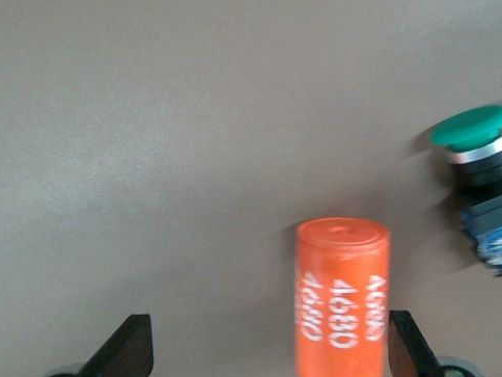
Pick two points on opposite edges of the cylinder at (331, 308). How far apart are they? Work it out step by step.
True size ≈ 4.5 cm
Edge pixels: (296, 308), (387, 308)
Apparent size = 387 − 296 = 91 px
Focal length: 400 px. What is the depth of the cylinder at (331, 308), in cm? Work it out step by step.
Depth = focal length × true size / apparent size = 400 × 4.5 / 91 = 19.8 cm
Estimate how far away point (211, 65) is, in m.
0.216
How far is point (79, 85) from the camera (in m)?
0.224
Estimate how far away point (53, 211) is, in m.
0.237
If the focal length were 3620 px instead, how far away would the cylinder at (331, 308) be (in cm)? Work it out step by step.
Depth = focal length × true size / apparent size = 3620 × 4.5 / 91 = 179.0 cm
